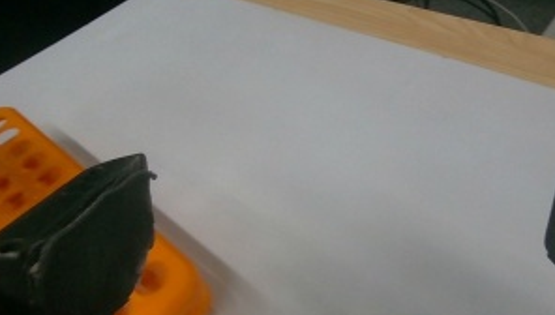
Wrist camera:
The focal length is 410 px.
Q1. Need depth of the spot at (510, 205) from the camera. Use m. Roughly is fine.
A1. Close to 0.24 m.

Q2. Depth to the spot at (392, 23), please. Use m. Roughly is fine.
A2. About 0.43 m.

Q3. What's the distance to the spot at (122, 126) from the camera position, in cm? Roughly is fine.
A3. About 36 cm.

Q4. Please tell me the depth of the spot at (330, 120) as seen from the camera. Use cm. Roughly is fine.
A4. About 32 cm.

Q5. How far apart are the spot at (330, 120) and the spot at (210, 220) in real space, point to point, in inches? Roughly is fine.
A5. Just about 5 in.

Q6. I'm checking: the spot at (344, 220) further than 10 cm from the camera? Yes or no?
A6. Yes

